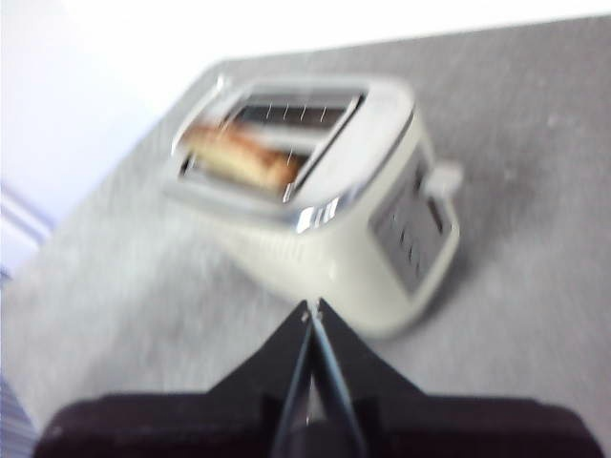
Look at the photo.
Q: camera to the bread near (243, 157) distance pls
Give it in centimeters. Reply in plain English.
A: The bread near (243, 157) has a depth from the camera of 34 cm.
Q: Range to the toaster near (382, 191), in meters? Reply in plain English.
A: From the viewpoint of this photo, the toaster near (382, 191) is 0.30 m away.
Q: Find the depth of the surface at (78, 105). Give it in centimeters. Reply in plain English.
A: The depth of the surface at (78, 105) is 115 cm.
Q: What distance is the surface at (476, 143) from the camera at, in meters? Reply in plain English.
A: Measured from the camera, the surface at (476, 143) is 0.51 m away.
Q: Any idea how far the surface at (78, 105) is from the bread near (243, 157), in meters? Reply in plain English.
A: Taking depth into account, the surface at (78, 105) and the bread near (243, 157) are 1.03 m apart.
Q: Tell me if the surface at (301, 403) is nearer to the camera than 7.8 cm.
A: no
